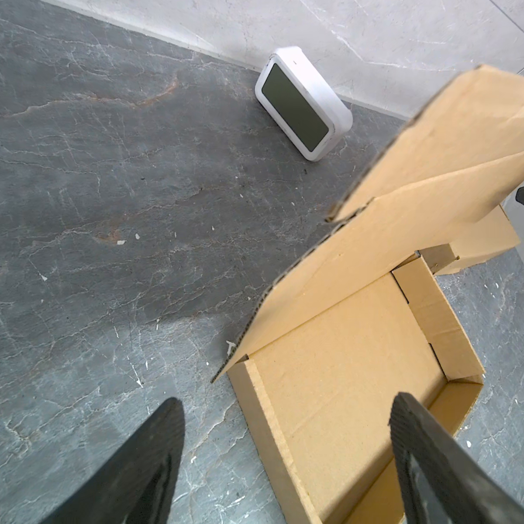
gripper tip distance to the box @ <355, 333> (centimetres):
27.6
